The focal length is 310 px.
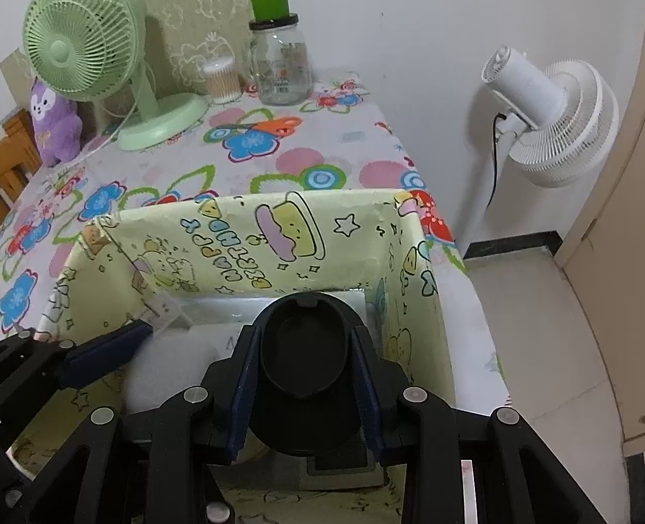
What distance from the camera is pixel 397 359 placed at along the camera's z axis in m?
0.134

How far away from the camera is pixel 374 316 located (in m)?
0.189

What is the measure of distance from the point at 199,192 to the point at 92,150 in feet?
1.144

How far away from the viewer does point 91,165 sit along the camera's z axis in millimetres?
409

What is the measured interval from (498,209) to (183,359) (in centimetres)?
105.7

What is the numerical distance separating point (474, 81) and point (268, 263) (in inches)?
25.61

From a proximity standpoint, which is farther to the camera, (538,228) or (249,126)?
(538,228)

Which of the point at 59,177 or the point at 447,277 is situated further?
the point at 59,177

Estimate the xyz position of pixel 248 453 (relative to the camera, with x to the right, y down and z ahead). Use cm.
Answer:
(-4.0, 10.8, 14.9)

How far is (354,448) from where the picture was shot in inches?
5.55

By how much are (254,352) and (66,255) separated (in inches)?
13.17

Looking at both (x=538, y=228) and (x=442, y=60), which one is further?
(x=538, y=228)

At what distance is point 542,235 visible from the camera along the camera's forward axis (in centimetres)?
106.3

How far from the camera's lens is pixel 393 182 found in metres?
0.305

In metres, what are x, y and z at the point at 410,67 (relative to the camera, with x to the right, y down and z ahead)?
(0.181, -0.387, 0.524)

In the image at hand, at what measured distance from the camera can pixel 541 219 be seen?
0.980 meters

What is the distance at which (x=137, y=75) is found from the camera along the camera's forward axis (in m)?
0.359

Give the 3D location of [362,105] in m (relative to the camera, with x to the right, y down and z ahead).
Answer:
(0.061, -0.229, 0.417)

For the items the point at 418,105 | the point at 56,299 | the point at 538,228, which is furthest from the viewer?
the point at 538,228

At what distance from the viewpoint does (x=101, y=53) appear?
250 mm

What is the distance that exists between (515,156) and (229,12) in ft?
1.952

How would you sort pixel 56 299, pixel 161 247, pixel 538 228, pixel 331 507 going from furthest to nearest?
pixel 538 228
pixel 161 247
pixel 56 299
pixel 331 507

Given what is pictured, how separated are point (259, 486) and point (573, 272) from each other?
1.328 m
